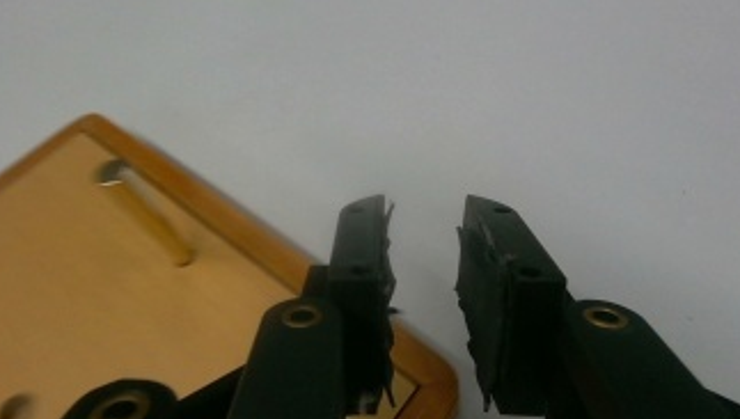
[request] Distance of point (704,127) from the lens? Measure in cm.
[reply] 17.6
[request] I need to know if point (709,243) is closer than 20 cm to the camera. Return a boolean.
[reply] True
[request] What's farther from the viewpoint: point (601,138) or point (546,273)?
[reply] point (601,138)
